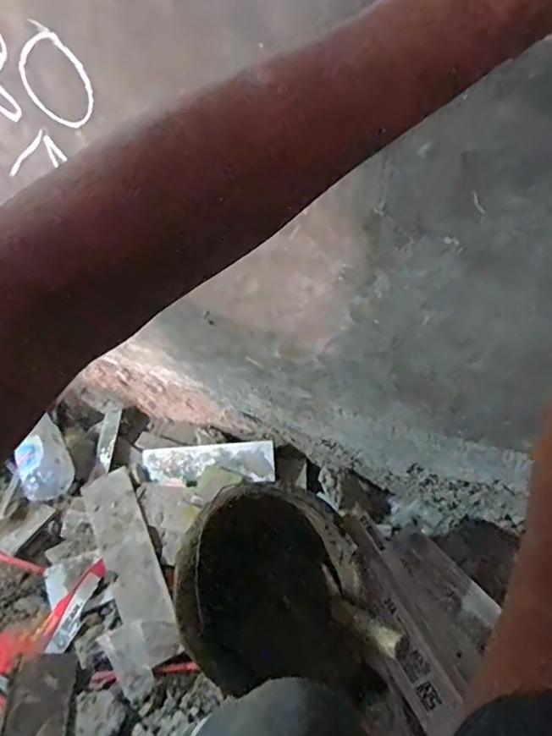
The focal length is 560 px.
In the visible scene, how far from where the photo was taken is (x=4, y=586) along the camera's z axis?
36.50 inches

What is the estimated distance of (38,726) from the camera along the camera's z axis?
0.79 meters

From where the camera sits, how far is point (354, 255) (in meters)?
0.55

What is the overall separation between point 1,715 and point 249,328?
654 millimetres

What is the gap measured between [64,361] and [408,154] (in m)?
0.32

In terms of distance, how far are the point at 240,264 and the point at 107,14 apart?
10.36 inches

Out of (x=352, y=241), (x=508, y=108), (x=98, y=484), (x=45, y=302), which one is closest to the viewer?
(x=45, y=302)

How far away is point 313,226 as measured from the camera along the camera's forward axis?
1.781ft

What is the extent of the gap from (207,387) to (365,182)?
0.51m

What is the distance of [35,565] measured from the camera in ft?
3.13

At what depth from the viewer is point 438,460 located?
0.80m

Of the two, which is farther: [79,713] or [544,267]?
[79,713]

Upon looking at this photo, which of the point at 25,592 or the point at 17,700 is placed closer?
the point at 17,700

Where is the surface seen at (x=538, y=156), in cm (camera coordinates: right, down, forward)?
(19.2, -15.6, 41.0)

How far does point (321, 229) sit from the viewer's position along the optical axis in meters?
0.54

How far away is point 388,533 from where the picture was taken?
925 millimetres

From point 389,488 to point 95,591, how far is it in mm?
508

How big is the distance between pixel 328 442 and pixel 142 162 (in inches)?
27.66

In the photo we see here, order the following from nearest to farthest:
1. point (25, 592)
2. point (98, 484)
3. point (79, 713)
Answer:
point (79, 713) < point (25, 592) < point (98, 484)

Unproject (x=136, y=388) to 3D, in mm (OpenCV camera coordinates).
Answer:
(-260, 39, 1041)

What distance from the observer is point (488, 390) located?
62.3cm

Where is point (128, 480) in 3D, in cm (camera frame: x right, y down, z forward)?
(-26.9, 20.6, 101.8)

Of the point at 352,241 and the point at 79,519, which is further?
the point at 79,519
